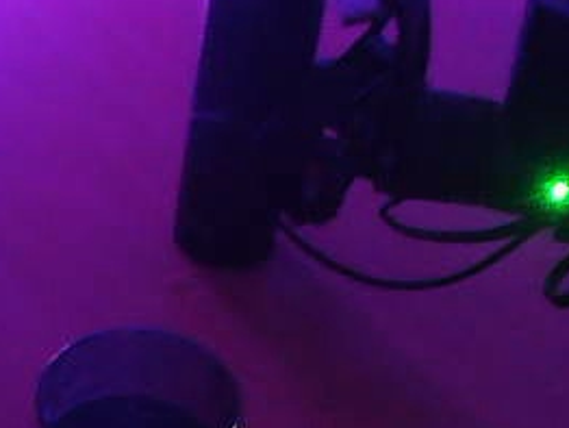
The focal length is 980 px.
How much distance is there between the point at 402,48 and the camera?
0.517 meters

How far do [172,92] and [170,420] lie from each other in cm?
43.1

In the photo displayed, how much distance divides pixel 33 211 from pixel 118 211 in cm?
5.4

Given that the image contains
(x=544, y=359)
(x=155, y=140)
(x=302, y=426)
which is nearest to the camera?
(x=302, y=426)

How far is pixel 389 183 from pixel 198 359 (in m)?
0.182

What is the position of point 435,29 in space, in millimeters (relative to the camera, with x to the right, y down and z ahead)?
(144, -177, 974)

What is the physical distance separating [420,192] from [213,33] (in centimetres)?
14.1

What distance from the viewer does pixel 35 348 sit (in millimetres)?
521

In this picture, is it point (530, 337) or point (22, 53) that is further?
point (22, 53)

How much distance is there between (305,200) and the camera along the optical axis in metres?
0.568

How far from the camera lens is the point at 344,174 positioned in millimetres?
546

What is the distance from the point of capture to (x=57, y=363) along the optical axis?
0.380m

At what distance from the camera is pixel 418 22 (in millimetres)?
519

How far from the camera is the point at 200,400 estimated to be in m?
0.390

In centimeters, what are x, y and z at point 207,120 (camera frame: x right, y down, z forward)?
(-4.4, -5.3, 56.5)

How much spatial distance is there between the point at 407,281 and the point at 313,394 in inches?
4.95

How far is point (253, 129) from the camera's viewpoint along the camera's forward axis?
55.4cm

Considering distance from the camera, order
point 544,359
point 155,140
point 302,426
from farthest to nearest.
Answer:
point 155,140 > point 544,359 > point 302,426

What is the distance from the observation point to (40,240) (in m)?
0.600

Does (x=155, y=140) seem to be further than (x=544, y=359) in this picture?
Yes

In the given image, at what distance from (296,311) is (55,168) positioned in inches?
8.04

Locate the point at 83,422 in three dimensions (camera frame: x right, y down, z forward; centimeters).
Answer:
(-8.1, 8.4, 38.8)
